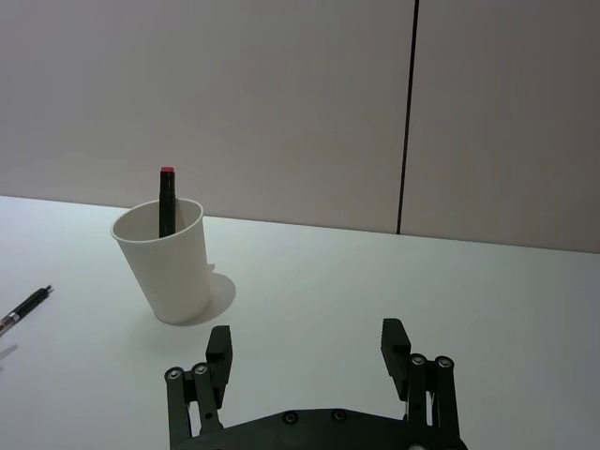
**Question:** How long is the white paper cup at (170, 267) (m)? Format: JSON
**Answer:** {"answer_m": 0.131}

